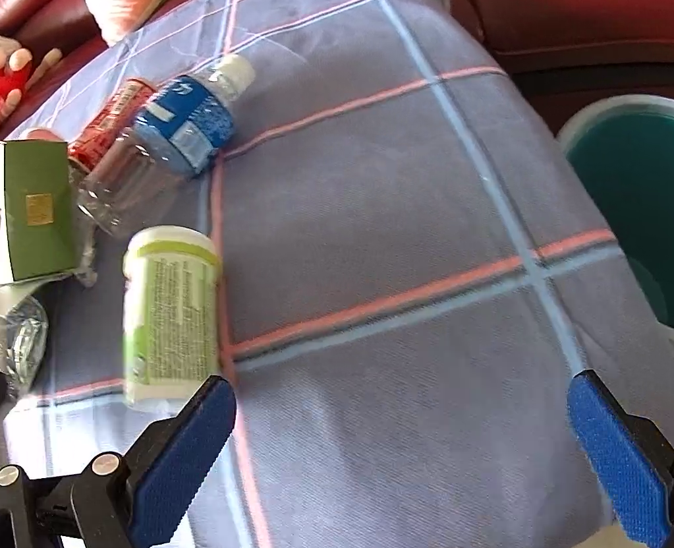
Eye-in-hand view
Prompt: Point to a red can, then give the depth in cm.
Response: (108, 123), 28.8cm

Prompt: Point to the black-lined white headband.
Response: Not in view

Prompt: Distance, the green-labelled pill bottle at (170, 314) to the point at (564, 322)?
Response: About 18.3cm

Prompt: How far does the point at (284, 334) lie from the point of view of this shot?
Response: About 20.7cm

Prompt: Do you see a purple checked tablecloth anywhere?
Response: Yes

